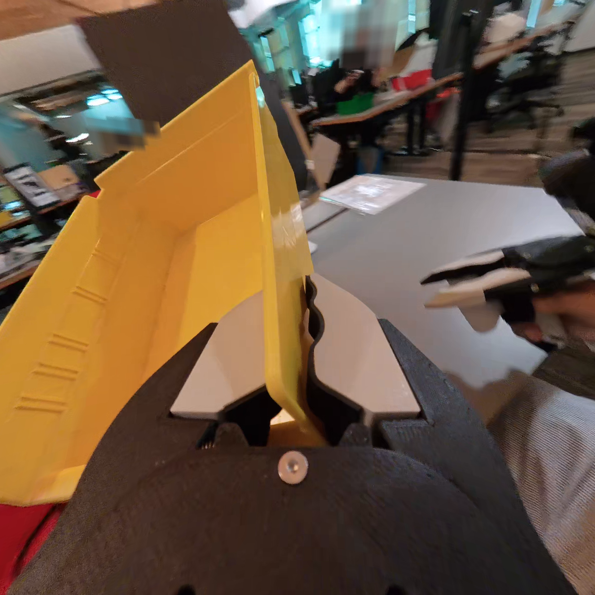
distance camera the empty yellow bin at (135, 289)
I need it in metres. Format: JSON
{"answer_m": 0.259}
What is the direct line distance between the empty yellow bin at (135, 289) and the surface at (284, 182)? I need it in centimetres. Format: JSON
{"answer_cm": 19.5}
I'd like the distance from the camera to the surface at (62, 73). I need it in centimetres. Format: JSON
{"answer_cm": 472.7}
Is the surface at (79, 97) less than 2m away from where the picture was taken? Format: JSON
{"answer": false}
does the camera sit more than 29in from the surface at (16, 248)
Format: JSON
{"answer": true}
